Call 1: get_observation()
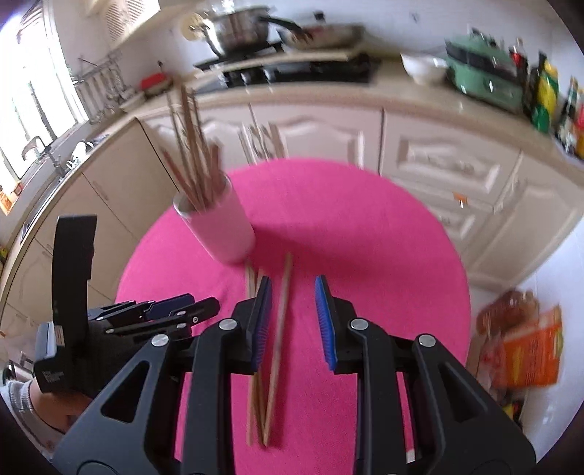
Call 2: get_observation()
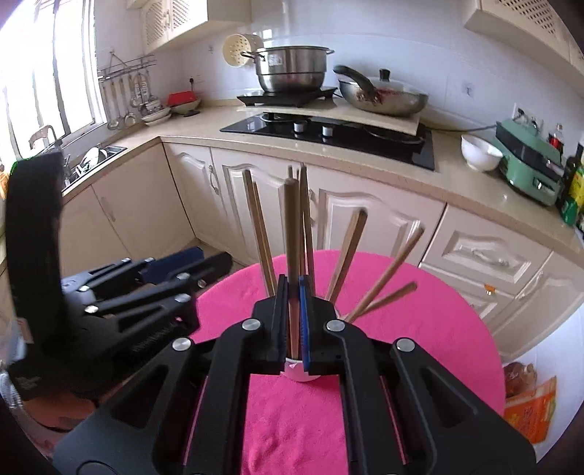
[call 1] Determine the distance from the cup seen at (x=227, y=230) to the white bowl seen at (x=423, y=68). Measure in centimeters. 66.7cm
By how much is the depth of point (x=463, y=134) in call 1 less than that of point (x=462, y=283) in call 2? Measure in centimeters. 14.3cm
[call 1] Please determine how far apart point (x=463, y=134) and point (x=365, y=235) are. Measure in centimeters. 40.3cm
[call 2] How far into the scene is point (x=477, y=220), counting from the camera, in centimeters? 42.3cm
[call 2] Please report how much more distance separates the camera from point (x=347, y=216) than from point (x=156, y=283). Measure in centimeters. 50.8cm
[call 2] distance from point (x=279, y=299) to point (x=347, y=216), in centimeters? 58.2cm
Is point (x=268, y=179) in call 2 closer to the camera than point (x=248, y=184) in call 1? no
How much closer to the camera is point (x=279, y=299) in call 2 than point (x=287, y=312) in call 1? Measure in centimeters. 16.6cm
